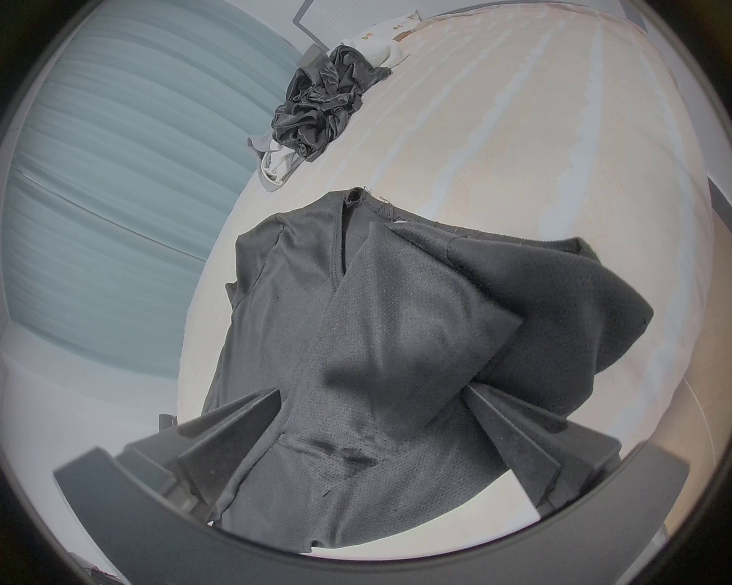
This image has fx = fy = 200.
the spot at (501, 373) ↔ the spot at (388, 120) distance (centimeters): 27.7
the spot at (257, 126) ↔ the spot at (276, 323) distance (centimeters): 153.8
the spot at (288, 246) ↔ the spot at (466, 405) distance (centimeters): 21.8
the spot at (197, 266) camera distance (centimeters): 127.6
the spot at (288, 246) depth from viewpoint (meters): 0.214
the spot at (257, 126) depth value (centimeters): 97.7
